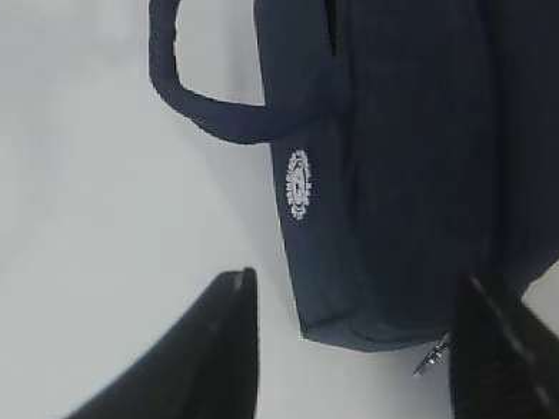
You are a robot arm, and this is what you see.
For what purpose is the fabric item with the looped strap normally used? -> Carrying belongings
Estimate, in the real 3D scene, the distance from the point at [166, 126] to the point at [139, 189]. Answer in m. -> About 0.040 m.
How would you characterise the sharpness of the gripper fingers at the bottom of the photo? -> The gripper fingers appear blurred and out of focus.
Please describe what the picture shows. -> A dark navy bag with a strap and a round white emblem lies on a pale surface, with two dark gripper fingers visible at the bottom edge.
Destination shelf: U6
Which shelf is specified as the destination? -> The specified destination is shelf U6.
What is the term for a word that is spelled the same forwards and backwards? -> Such a word is called a palindrome.
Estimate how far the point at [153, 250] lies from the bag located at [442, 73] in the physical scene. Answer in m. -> About 0.218 m.
